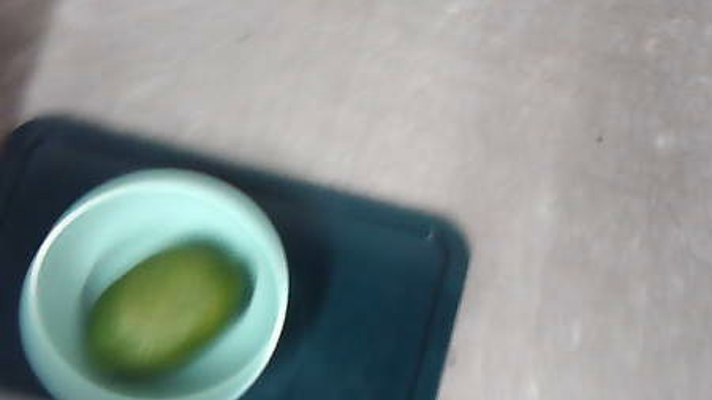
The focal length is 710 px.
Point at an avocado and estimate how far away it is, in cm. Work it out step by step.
Pixel: (170, 309)
Opposite edges: (98, 369), (227, 254)
Apparent size = sqrt((227 - 98)^2 + (369 - 254)^2) = 173 px
Actual size: about 8.2 cm
Depth = focal length * actual size / apparent size = 710 * 8.2 / 173 = 33.7 cm
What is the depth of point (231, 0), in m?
0.442
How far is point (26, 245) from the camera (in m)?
0.396
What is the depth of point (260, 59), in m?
0.437
